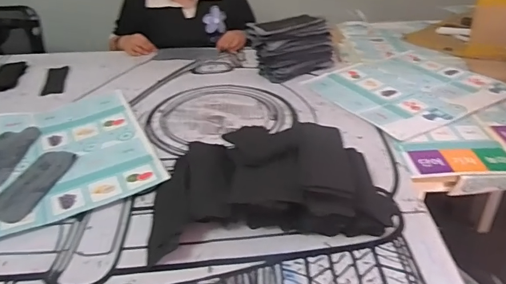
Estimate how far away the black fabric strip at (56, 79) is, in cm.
130.8
